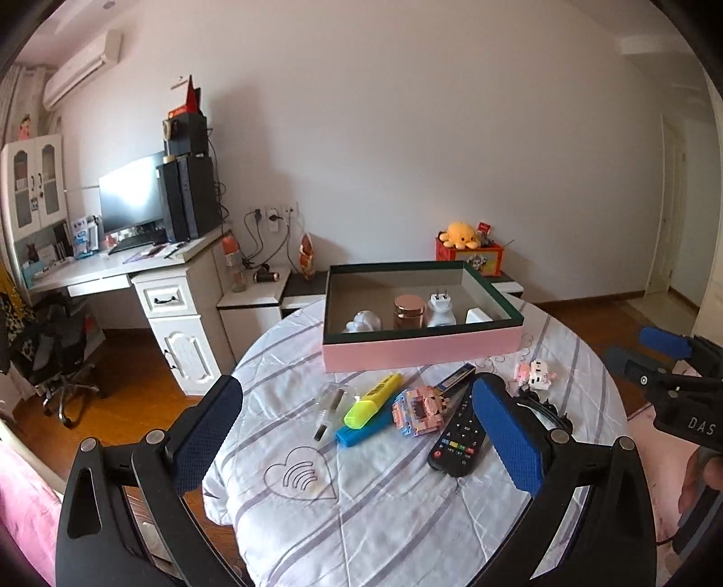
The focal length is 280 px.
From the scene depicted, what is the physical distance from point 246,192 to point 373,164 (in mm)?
650

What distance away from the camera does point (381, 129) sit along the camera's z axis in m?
1.18

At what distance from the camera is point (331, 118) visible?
3.759 ft

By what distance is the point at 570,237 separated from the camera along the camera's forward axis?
147.8 cm

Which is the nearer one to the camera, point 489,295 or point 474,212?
point 489,295

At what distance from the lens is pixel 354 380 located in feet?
1.09

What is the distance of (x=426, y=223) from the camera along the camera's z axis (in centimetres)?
140.8

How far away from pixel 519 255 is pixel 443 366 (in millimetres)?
1531

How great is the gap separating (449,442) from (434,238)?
134.2 centimetres

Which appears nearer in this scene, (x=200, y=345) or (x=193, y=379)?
(x=200, y=345)

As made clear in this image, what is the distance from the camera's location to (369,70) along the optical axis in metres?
1.04

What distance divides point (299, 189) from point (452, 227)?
2.539ft

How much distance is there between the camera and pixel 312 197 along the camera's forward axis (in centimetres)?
131.1

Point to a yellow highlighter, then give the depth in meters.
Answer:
[373,399], 0.268 meters

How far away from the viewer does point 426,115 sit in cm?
115.7

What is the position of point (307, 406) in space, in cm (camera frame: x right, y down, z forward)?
(-5.4, 12.3, 29.5)

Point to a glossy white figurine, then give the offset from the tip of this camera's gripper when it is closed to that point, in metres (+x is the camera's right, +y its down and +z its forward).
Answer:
(364,321), offset (0.013, -0.002, 0.241)

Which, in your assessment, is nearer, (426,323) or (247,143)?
(426,323)

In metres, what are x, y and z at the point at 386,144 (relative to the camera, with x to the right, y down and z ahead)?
(0.155, -0.750, 1.219)
